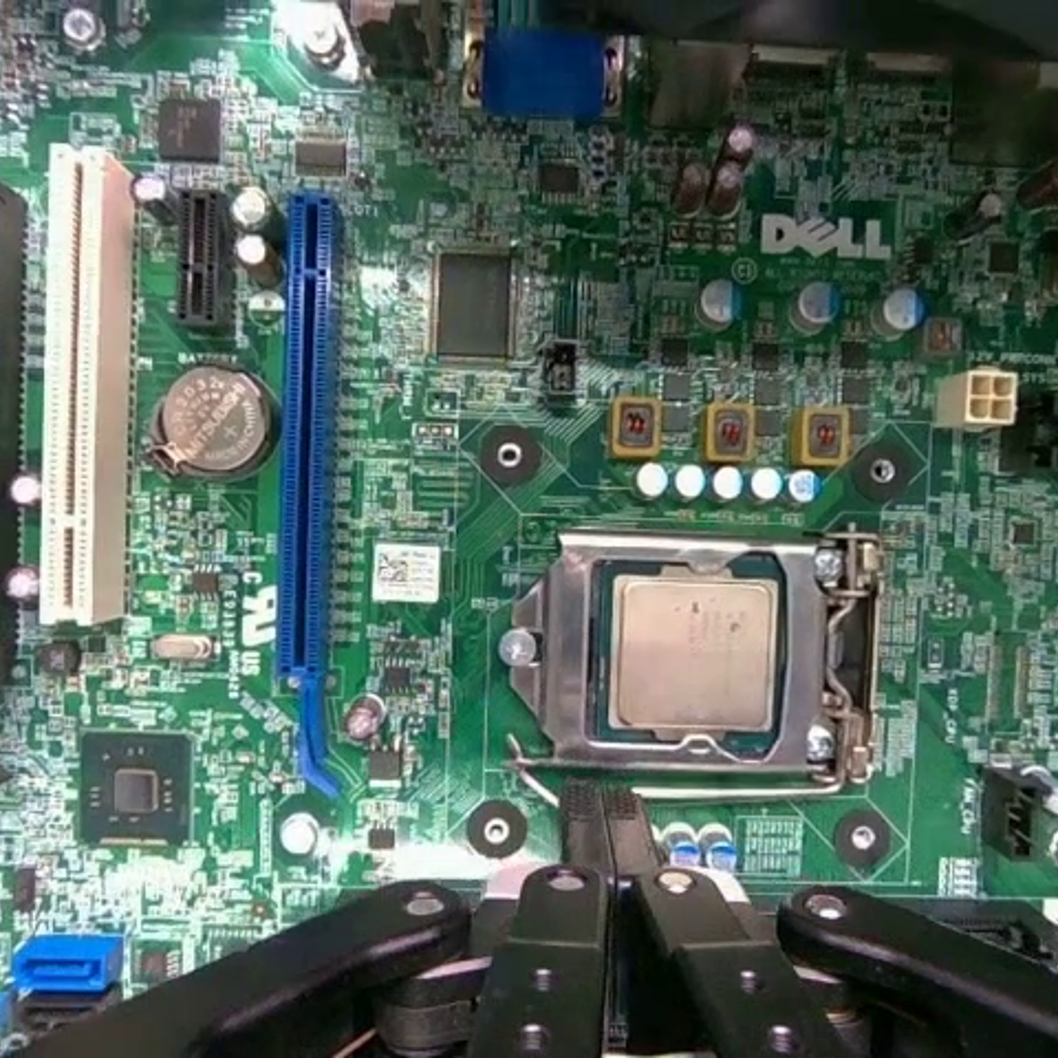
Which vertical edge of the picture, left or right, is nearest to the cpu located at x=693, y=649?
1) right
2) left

1

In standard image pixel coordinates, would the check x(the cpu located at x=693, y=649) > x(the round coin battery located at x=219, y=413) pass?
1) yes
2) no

1

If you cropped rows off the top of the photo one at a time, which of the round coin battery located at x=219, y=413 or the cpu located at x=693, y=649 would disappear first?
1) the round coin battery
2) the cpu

1

